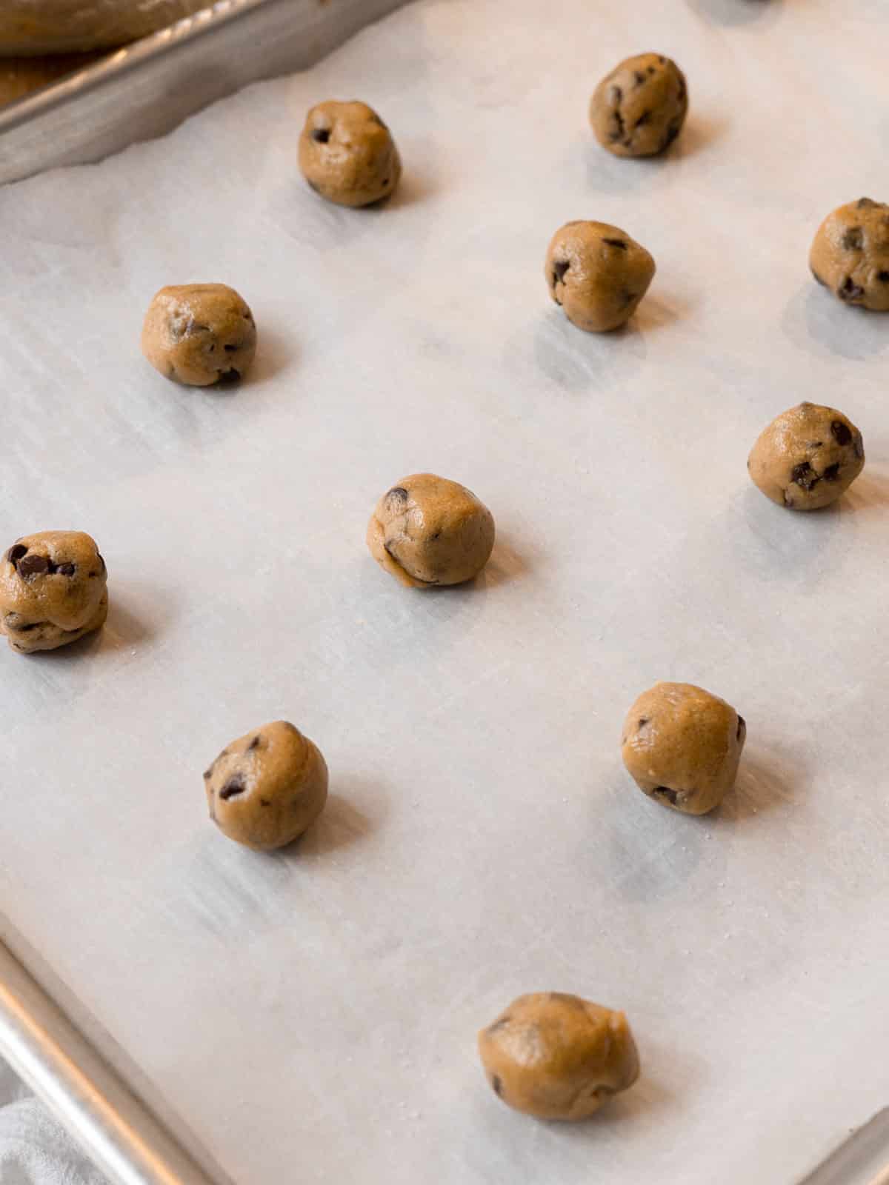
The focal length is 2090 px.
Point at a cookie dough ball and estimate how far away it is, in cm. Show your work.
Position in the image: (558, 1055)
Endpoints: (479, 1052), (638, 1058)
Apparent size = sqrt((638 - 479)^2 + (1058 - 1052)^2) = 159 px
Actual size ≈ 4.1 cm
Depth = focal length * actual size / apparent size = 2090 * 4.1 / 159 = 53.9 cm
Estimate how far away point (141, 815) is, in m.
0.599
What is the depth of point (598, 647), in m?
0.639
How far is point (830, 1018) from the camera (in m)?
0.565
